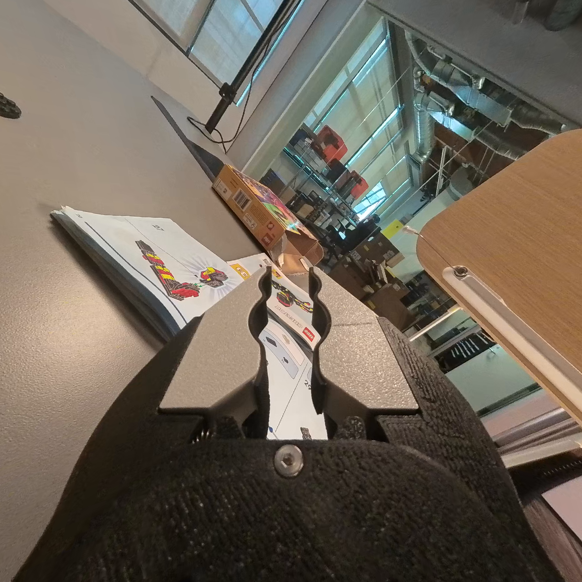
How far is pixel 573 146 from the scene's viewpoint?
0.866ft

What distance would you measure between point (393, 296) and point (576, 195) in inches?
99.03

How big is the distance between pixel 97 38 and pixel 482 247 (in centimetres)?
310.2

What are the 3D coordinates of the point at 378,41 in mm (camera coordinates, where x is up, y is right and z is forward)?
(3517, 1235, 3448)

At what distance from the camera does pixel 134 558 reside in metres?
0.039

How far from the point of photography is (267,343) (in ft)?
0.710

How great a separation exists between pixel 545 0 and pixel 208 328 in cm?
343.2

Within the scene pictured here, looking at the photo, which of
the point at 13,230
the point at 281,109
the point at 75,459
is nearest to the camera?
the point at 75,459

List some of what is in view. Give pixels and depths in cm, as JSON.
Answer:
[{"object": "black stand pole", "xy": [226, 91], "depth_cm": 68.7}, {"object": "opened lego box", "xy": [252, 208], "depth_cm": 37.5}, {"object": "wooden tabletop", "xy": [519, 252], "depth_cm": 25.1}, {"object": "open instruction booklet", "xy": [151, 252], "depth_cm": 18.4}]

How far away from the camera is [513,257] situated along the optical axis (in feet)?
0.826

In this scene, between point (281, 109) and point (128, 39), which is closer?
point (128, 39)

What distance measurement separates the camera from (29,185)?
16.3 centimetres

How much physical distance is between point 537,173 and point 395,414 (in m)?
0.359

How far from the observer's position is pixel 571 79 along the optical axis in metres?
1.841

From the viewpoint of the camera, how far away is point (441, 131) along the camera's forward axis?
14.392 ft

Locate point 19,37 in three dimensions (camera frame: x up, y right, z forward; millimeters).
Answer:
(299, -320, 288)

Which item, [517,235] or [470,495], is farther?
[517,235]

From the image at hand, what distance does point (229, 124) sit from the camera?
3072 mm
